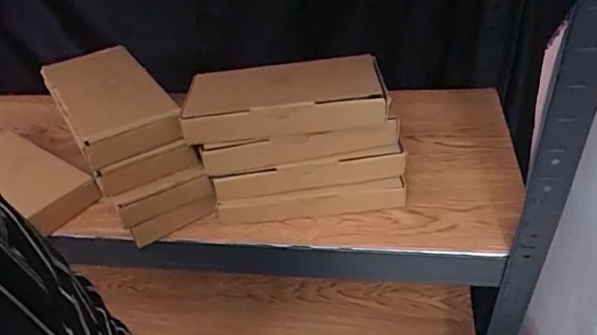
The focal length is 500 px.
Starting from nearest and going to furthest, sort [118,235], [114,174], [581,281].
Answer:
[114,174], [118,235], [581,281]

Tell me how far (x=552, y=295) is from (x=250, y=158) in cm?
49.9

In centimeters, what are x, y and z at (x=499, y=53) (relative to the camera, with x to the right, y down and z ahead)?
(30.5, -17.4, 76.4)

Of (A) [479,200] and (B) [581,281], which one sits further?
(B) [581,281]

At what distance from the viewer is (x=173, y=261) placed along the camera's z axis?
0.581 meters

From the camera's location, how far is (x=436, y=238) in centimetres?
52.4

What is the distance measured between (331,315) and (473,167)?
42.7cm

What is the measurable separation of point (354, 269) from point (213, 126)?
214 mm

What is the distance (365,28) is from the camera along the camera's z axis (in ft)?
2.723

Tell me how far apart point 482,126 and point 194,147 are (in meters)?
0.373

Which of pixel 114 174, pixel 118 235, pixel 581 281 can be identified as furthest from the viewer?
pixel 581 281

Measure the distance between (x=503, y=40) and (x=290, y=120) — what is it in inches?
16.43

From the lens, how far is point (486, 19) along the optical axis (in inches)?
27.59

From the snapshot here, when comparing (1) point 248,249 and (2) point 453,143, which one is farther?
(2) point 453,143

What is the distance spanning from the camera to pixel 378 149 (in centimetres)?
52.3

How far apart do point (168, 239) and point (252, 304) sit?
1.397 ft

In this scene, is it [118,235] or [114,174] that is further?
[118,235]

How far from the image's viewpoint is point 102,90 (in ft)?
1.851

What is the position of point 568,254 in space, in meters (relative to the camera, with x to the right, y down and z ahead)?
(0.367, 0.118, 0.684)

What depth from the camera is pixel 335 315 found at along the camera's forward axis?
2.947ft

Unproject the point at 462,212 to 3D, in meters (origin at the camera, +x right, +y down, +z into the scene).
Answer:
(0.178, 0.049, 0.544)

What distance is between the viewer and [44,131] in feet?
2.541

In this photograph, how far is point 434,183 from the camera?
1.931 ft
